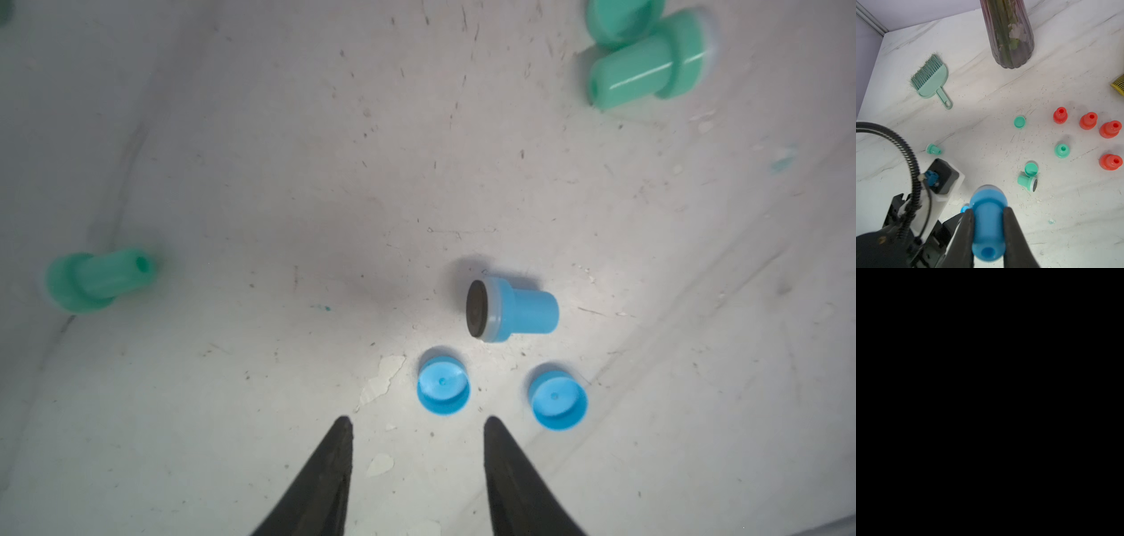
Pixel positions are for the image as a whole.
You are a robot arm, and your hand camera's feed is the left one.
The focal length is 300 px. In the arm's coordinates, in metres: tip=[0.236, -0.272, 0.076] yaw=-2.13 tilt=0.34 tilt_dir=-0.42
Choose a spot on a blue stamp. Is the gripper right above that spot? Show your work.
Blue stamp: at (513, 309)
Where the gripper would land: (427, 359)
Error right in the image ≈ 0.037 m
Error up in the image ≈ 0.028 m
Image right, in the arm's axes = (cos(yaw), sin(yaw)) = (cos(-2.13), sin(-2.13)) = (-0.531, -0.848)
Image up, in the arm's axes = (-sin(yaw), cos(yaw)) = (0.848, -0.531)
Move = error right × image right + error up × image up = 0.037 × (-0.531, -0.848) + 0.028 × (0.848, -0.531) = (0.004, -0.046) m
New position = tip + move = (0.236, -0.272) + (0.004, -0.046) = (0.240, -0.318) m
Distance to move = √(0.004² + (-0.046)²) = 0.046 m
Lined up (within 0.02 m)? 0.046 ≥ 0.02, so no
